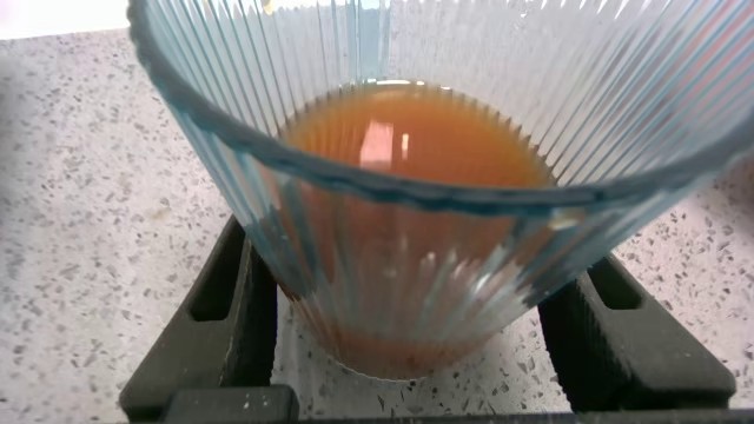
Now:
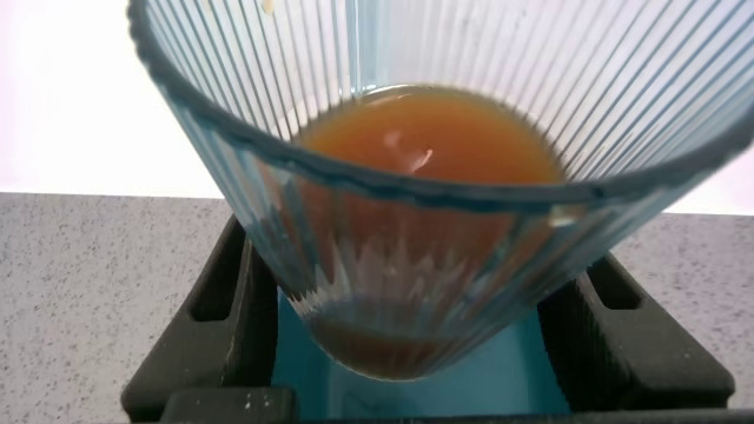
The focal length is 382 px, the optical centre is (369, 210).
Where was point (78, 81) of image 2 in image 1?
out of view
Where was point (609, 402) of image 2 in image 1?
on the gripper
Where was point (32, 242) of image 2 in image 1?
out of view
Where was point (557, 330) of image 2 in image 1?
on the gripper
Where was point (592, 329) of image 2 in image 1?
on the gripper
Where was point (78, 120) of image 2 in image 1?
out of view
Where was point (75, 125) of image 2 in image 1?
out of view
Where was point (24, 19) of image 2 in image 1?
out of view
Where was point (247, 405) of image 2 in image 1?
on the gripper
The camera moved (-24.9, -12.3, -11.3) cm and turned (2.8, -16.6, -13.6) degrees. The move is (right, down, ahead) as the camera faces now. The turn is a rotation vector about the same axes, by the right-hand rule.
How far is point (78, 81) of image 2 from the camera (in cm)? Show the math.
Same point in image 1: out of view, so can't triangulate
Estimated depth ≈ 33.8 cm
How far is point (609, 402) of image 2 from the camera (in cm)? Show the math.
Same point in image 1: it moves with the camera, so can't triangulate
Estimated depth ≈ 7.1 cm
